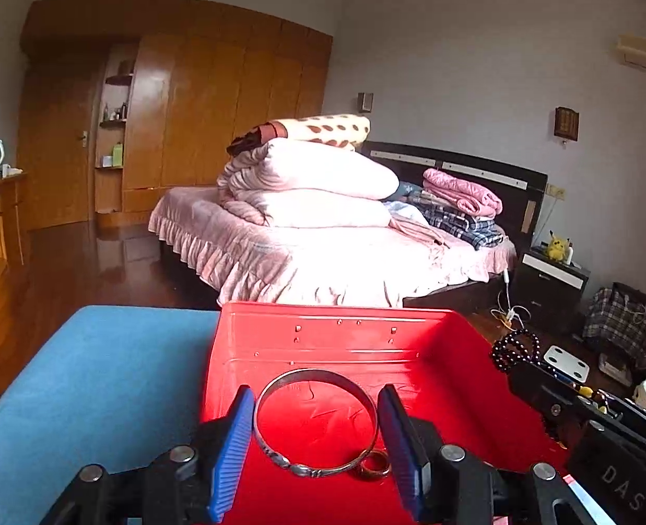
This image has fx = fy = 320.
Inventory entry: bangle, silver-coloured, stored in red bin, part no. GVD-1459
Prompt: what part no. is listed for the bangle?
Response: GVD-1459

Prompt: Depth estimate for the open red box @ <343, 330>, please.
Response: around 31.3 cm

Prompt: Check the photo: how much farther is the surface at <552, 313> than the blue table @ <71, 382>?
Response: around 144.0 cm

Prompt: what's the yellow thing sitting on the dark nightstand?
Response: It's a small yellow figure or toy that looks like Pikachu.

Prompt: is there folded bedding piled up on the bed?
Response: Yes, folded quilts and blankets are stacked on the bed.

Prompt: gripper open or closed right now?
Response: The gripper is open, with its two blue-padded jaws spread apart.

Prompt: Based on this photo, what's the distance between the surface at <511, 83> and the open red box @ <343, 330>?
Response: around 275.3 cm

